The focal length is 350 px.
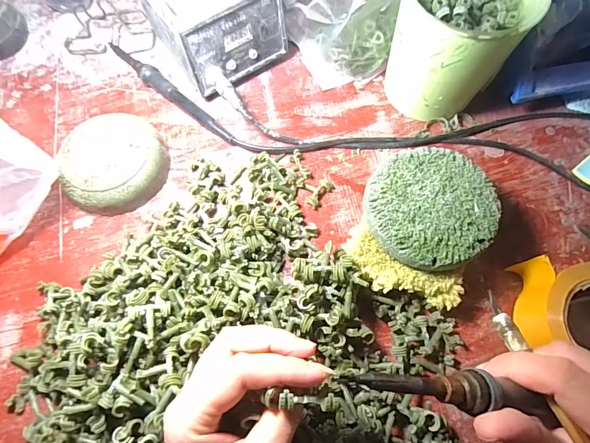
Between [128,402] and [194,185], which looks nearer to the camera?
[128,402]

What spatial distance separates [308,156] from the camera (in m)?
0.374

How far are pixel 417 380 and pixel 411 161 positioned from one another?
0.616ft

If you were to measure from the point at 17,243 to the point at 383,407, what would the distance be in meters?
0.374

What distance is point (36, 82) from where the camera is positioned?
16.38 inches

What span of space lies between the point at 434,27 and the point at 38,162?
0.368 metres

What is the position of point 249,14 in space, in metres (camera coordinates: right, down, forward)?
(-0.046, -0.206, 0.345)

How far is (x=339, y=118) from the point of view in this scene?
39.0 centimetres

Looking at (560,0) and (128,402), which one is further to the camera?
(560,0)

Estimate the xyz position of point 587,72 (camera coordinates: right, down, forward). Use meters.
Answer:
(0.298, -0.152, 0.364)

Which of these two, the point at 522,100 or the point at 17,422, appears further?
the point at 522,100

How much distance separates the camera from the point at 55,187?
357mm

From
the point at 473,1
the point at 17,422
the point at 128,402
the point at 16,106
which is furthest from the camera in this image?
the point at 16,106

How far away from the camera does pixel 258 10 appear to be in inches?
13.69

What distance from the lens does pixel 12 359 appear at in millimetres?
297

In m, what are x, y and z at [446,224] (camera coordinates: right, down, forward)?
(0.119, 0.002, 0.277)

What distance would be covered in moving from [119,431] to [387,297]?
0.234m

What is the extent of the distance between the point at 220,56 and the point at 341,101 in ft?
0.464

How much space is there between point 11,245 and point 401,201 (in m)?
0.374

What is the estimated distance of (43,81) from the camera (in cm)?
41.6

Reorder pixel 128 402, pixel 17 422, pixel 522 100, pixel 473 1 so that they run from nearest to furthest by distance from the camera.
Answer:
pixel 128 402, pixel 17 422, pixel 473 1, pixel 522 100

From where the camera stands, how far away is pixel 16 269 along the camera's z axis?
332mm

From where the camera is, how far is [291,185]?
14.09 inches
